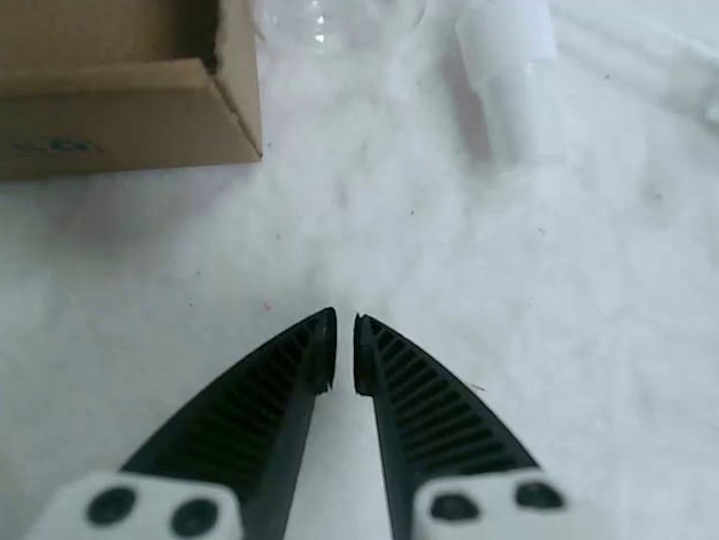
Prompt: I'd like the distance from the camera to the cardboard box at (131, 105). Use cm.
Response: 10.0 cm, roughly.

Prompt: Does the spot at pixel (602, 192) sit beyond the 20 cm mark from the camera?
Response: no

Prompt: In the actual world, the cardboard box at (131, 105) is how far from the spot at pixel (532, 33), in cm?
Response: Around 9.3 cm, point to point.

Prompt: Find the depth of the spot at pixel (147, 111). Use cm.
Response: Close to 10.3 cm.

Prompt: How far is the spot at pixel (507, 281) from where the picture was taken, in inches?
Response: 5.7 in from the camera.

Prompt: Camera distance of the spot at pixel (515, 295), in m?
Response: I'd say 0.145 m.

